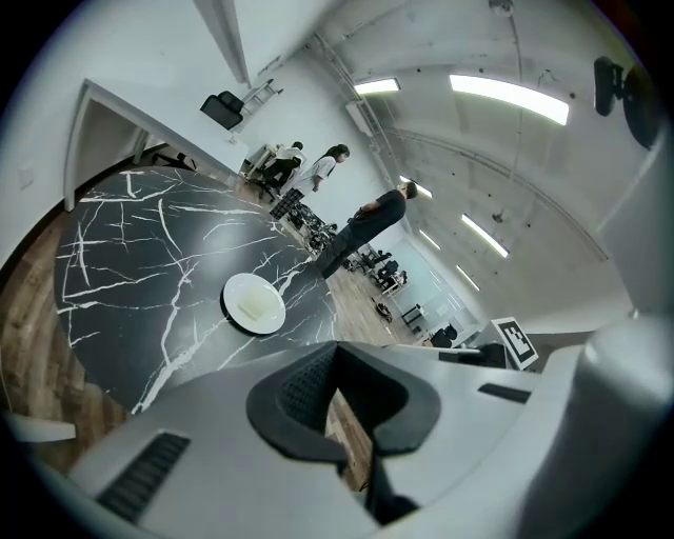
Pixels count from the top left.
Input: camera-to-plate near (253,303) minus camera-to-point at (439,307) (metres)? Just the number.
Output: -5.16
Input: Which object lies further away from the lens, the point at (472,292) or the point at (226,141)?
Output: point at (472,292)
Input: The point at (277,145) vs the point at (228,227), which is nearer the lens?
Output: point at (228,227)
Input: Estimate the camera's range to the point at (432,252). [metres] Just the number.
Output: 6.11
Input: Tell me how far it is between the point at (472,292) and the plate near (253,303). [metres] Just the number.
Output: 7.93
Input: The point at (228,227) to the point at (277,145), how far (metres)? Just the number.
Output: 4.10
